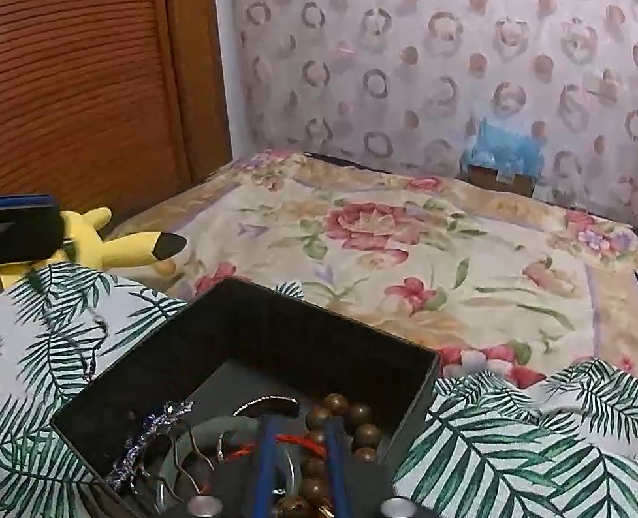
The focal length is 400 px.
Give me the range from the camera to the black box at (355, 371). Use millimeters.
191
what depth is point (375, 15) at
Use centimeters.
167.1
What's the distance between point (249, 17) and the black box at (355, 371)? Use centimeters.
225.6
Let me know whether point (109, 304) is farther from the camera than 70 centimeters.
nope
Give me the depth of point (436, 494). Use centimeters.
16.2
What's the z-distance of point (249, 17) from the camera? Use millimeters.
1911
